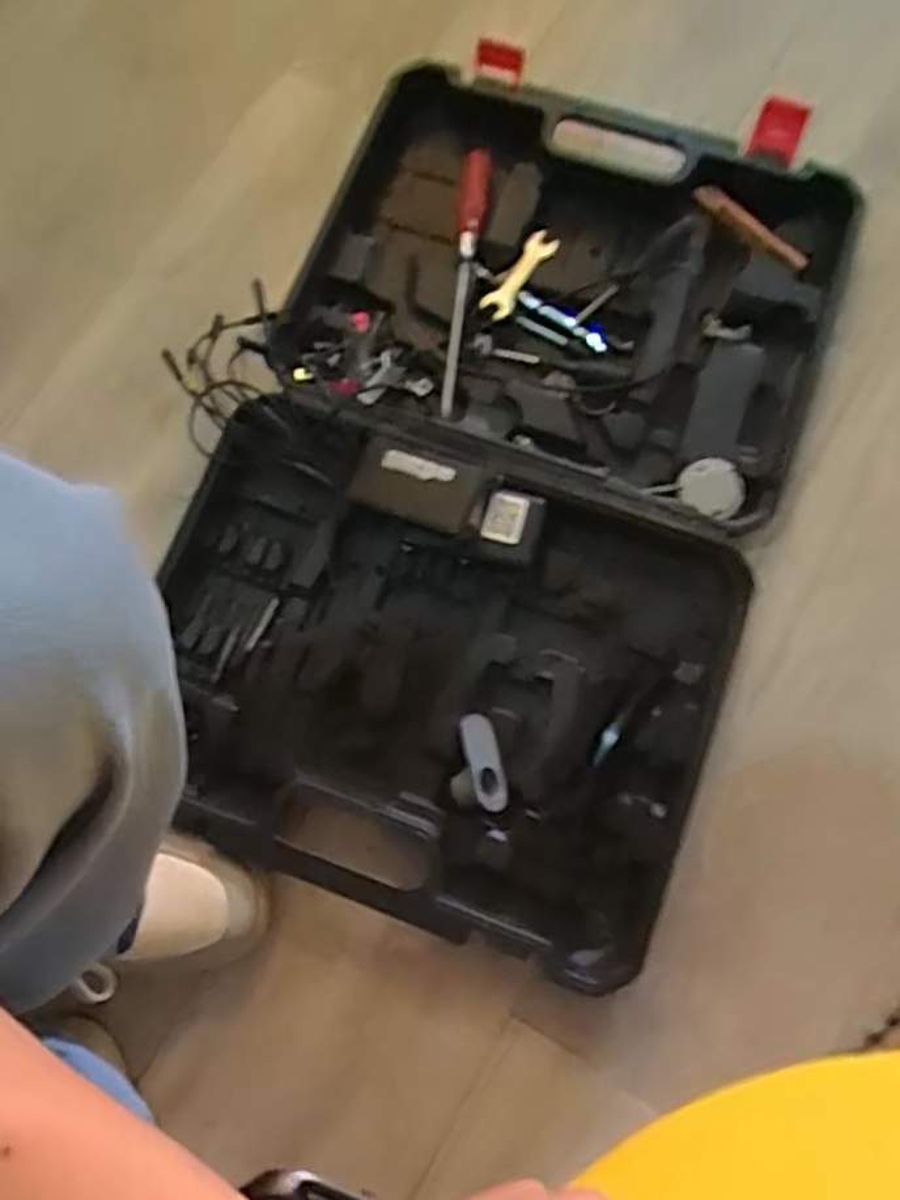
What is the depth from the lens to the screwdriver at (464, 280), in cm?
69.4
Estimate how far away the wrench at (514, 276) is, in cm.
71.1
